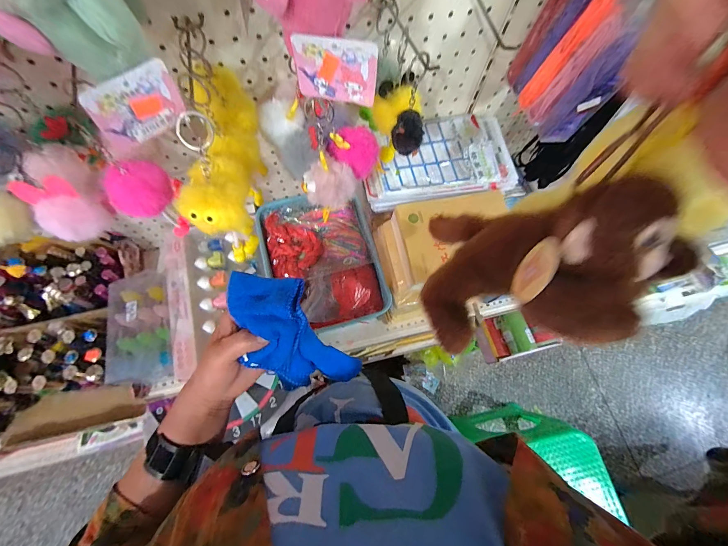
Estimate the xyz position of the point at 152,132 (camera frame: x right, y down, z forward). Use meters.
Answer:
(-0.172, -0.114, 0.251)

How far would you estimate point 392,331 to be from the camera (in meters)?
0.631

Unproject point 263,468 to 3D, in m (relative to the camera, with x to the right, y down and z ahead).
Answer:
(-0.083, 0.160, 0.253)

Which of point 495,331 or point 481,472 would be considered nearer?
point 481,472

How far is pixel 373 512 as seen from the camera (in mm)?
225

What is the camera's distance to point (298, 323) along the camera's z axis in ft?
0.971

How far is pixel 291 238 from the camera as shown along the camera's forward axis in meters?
0.580

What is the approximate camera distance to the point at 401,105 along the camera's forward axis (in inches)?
13.79

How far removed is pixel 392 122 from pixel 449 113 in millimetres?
203

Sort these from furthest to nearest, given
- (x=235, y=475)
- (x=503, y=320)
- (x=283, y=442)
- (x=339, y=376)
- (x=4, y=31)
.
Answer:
(x=503, y=320) → (x=339, y=376) → (x=283, y=442) → (x=235, y=475) → (x=4, y=31)

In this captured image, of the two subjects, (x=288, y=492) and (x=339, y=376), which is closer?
(x=288, y=492)

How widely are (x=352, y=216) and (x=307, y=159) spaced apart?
26.4 centimetres

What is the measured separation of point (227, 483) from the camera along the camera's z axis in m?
0.244

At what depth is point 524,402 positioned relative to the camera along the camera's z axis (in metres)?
1.303

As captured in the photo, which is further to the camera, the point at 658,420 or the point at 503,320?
the point at 658,420

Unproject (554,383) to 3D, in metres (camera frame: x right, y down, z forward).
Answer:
(0.817, 0.475, 1.327)

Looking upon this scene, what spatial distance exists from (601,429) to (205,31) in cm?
171.2

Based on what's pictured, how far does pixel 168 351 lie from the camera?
48.4cm

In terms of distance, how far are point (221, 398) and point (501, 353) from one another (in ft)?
2.230

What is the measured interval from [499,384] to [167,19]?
1460mm

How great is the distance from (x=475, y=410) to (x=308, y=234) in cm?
109.4

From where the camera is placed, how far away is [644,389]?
1.311 meters

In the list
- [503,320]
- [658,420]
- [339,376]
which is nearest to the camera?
[339,376]
